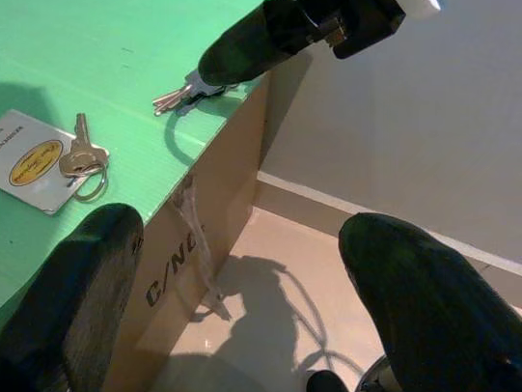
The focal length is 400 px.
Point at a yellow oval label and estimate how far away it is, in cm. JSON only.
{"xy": [38, 160], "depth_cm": 22.8}
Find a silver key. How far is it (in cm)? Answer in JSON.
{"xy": [85, 160], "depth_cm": 22.8}
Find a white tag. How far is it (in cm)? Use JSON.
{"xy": [16, 153], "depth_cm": 23.1}
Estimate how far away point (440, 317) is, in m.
0.067
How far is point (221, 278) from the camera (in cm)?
80.2
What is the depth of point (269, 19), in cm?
18.2
